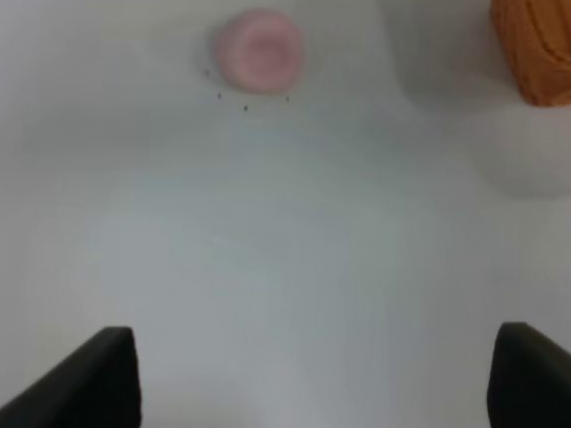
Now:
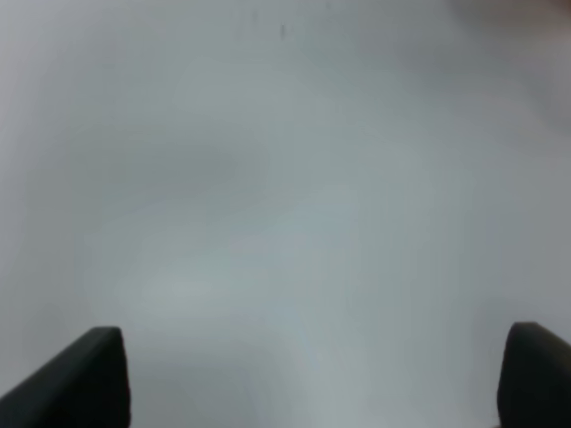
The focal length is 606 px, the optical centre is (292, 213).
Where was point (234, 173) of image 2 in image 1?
[210, 251]
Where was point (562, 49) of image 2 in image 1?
[502, 121]
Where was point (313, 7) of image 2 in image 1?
[276, 90]
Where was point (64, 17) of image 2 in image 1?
[46, 108]
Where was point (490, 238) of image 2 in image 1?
[444, 301]
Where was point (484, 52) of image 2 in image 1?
[432, 126]
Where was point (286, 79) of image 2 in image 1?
[255, 159]
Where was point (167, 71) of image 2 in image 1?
[144, 156]
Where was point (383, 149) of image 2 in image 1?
[345, 221]
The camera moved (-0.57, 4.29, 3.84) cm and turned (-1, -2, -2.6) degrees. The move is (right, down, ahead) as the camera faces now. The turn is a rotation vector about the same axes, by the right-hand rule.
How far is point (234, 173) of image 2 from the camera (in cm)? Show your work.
Match in image 1: (210, 251)
Lens distortion: small
Without the rotation = (210, 251) rotated by (1, 2, 2.6) degrees = (230, 237)
Disparity in y = 237 - 173 = 64 px
Pixels from centre = 237 - 213 = 24 px
Depth = (focal length * move down - pixels from centre * move ahead) / disparity = (606 * 4.29 - 24 * 3.84) / 64 = (2599.74 - 92.16) / 64 = 2507.58 / 64 = 39.2 cm
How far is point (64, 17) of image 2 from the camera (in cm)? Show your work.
Match in image 1: (46, 108)
Lens distortion: small
Without the rotation = (46, 108) rotated by (1, 2, 2.6) degrees = (75, 88)
Disparity in y = 88 - 17 = 71 px
Pixels from centre = 88 - 213 = -125 px
Depth = (focal length * move down - pixels from centre * move ahead) / disparity = (606 * 4.29 - (-125) * 3.84) / 71 = (2599.74 - (-480)) / 71 = 3079.74 / 71 = 43.4 cm
